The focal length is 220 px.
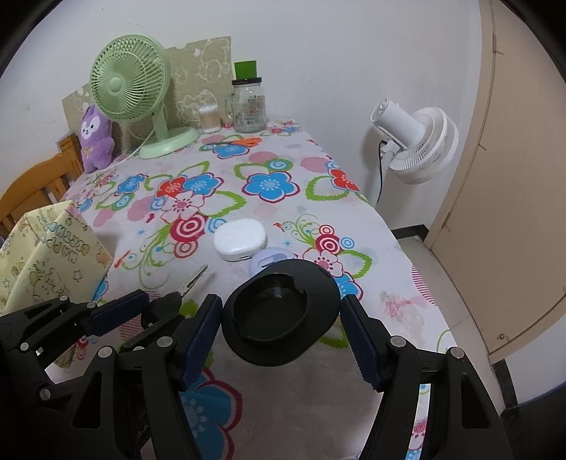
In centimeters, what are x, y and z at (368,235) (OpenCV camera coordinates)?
(9.9, -0.7, 23.6)

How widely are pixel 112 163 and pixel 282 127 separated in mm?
504

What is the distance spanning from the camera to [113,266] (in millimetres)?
209

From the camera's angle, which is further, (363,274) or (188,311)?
(363,274)

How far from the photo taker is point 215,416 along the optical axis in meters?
0.114

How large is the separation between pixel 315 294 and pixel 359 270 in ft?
0.327

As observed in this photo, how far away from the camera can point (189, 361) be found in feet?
0.227

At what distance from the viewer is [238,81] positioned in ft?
1.292

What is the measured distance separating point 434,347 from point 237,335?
16.8 cm

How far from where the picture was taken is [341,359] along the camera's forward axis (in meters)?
0.145

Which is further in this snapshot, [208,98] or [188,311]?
[208,98]

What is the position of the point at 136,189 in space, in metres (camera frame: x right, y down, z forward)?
(-0.270, -0.099, 0.332)

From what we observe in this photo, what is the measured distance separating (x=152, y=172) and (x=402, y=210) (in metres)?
1.112

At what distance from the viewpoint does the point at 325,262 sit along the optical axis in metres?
0.211

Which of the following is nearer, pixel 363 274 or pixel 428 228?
pixel 363 274

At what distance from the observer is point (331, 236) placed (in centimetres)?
23.6

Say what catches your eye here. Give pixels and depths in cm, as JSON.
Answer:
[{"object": "white floor fan", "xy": [414, 141], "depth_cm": 51.5}, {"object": "black round holder", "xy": [281, 313], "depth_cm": 11.3}]

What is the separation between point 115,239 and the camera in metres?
0.242
